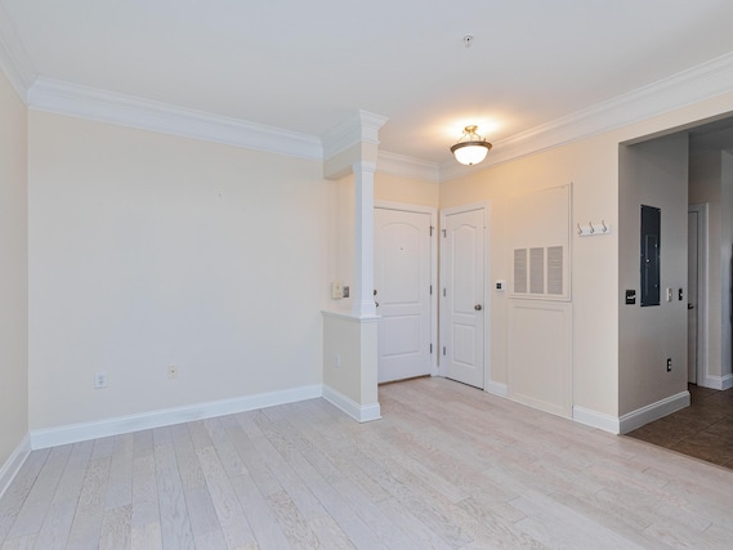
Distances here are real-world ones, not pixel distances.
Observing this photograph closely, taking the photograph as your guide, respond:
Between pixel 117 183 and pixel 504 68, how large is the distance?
3.09 meters

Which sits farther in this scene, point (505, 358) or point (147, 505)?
point (505, 358)

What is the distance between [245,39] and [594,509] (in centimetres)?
337

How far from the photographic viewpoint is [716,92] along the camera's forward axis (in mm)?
2533

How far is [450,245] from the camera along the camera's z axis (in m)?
4.73

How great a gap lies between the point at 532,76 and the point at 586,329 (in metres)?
2.10

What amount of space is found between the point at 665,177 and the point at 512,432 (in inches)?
107

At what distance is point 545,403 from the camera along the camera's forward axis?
3.57 meters

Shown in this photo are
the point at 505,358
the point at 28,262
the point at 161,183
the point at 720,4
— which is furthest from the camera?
the point at 505,358

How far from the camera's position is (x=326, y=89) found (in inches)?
115

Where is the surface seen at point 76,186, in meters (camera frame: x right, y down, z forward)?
(-2.25, -0.69, 2.96)

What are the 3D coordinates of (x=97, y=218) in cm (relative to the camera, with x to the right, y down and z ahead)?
(-214, -45, 303)

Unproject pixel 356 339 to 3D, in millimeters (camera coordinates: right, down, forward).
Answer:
(-92, 595, 3497)

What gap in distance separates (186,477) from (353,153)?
2.86 metres

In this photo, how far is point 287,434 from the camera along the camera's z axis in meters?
3.07

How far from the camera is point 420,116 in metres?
3.35

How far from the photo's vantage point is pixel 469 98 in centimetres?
300

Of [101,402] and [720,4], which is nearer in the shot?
[720,4]

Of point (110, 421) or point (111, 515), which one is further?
point (110, 421)

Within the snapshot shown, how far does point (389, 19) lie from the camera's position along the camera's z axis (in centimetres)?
210

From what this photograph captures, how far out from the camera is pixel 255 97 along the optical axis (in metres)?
3.04

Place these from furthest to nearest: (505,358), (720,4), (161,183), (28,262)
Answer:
1. (505,358)
2. (161,183)
3. (28,262)
4. (720,4)

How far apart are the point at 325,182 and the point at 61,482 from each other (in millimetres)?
3211
